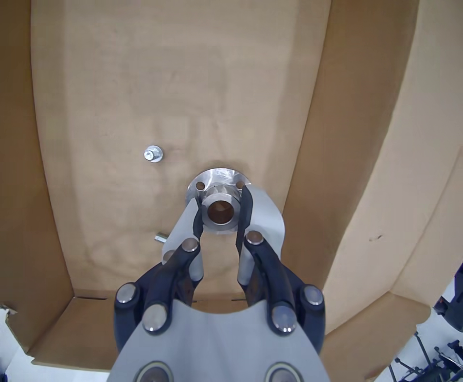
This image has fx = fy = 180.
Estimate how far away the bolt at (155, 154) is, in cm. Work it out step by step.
Actual size ≈ 1.3 cm
Edges: (143, 154), (162, 154)
Size in pixels = 162 − 143 = 19 px
Depth = focal length × actual size / size in pixels = 180 × 1.3 / 19 = 12.3 cm
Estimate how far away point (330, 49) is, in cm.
11.9
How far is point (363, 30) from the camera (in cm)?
9.3
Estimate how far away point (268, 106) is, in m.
0.136
